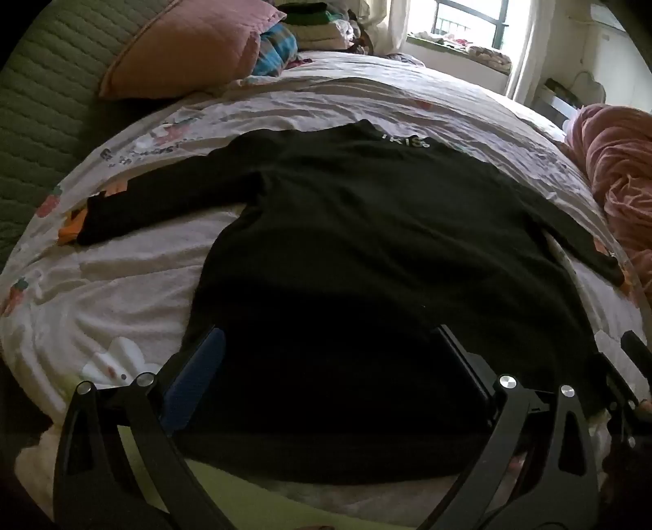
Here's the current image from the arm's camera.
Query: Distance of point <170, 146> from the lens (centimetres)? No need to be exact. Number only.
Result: 37
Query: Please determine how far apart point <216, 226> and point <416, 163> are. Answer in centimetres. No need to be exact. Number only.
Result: 29
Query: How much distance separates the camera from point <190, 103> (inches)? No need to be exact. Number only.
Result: 19
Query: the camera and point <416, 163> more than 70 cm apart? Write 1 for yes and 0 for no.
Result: 0
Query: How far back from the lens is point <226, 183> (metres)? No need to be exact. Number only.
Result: 0.28
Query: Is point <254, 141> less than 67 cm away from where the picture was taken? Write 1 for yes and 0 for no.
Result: 1
